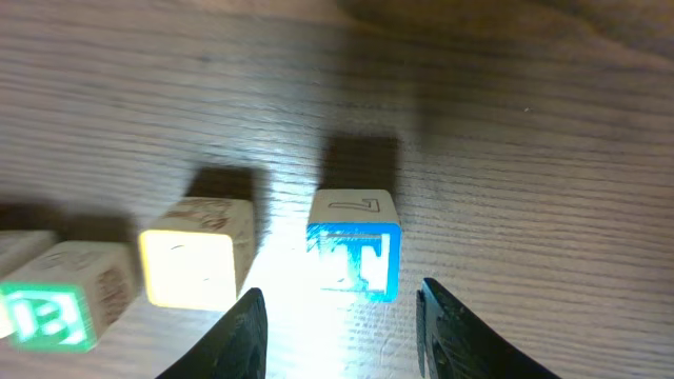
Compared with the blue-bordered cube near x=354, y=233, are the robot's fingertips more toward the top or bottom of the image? bottom
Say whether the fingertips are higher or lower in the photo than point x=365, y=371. higher
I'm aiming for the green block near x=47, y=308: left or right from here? left
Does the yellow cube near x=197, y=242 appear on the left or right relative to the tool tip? left
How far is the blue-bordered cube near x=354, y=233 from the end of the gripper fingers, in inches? 1.0
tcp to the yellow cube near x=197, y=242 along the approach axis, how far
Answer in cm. 2.2
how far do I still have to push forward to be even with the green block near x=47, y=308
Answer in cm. 2.0
